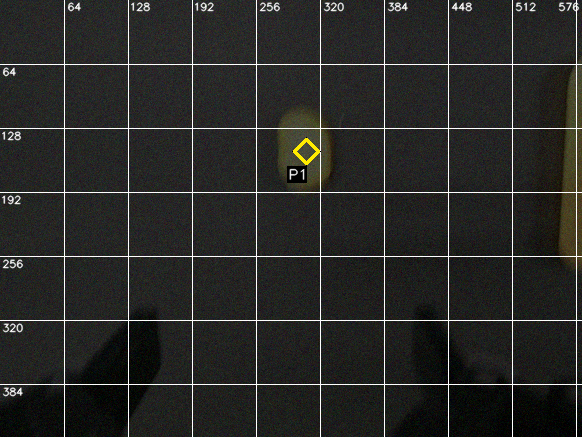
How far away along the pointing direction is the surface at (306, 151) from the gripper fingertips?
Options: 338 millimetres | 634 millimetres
338 millimetres

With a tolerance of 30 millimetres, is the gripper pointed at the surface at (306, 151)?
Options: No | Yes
No

